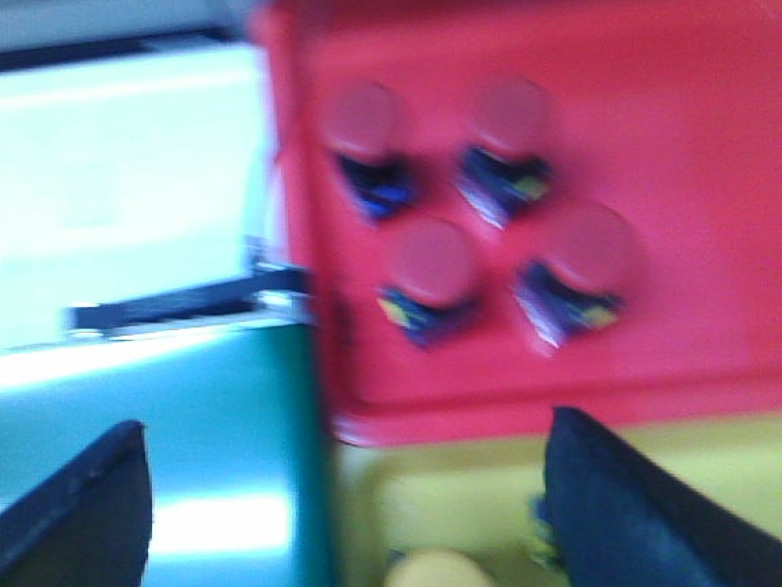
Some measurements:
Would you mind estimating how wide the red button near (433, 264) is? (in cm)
Around 3.6 cm
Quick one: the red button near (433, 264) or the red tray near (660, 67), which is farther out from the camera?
The red tray
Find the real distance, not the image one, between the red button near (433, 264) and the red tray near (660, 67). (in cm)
Around 21.2 cm
